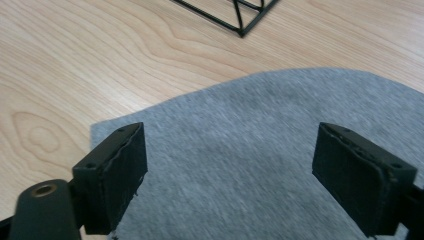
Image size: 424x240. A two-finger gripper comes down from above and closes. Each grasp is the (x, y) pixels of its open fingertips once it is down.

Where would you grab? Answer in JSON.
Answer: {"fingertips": [[223, 31], [256, 24]]}

